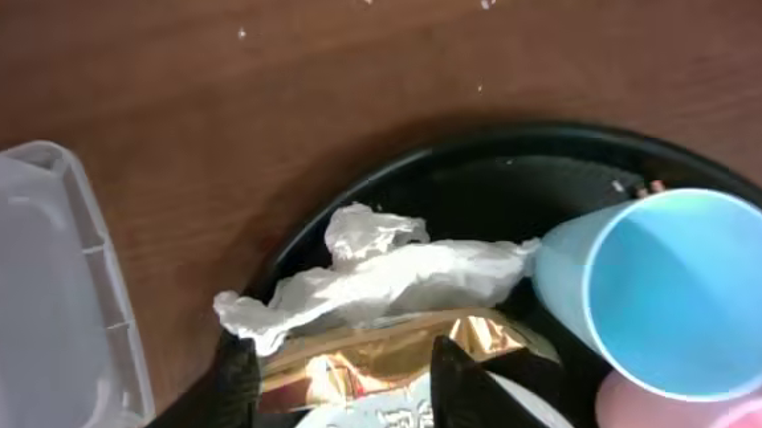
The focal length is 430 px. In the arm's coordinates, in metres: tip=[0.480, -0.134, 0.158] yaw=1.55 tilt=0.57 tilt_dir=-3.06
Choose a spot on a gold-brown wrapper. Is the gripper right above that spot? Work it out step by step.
Gold-brown wrapper: at (342, 365)
Going straight down, the gripper lands at: (360, 304)
Offset right in the picture ≈ -0.006 m
Offset up in the picture ≈ -0.025 m
Picture right, in the arm's axes = (cos(yaw), sin(yaw)) = (cos(1.55), sin(1.55)) = (0.021, 1.000)
Picture up, in the arm's axes = (-sin(yaw), cos(yaw)) = (-1.000, 0.021)
Move = offset right · picture right + offset up · picture up = -0.006 · (0.021, 1.000) + (-0.025) · (-1.000, 0.021) = (0.025, -0.007) m
New position = tip + move = (0.480, -0.134) + (0.025, -0.007) = (0.505, -0.141) m
Length of the move = √(0.025² + (-0.007)²) = 0.026 m
Lined up (within 0.02 m)? 0.026 ≥ 0.02, so no
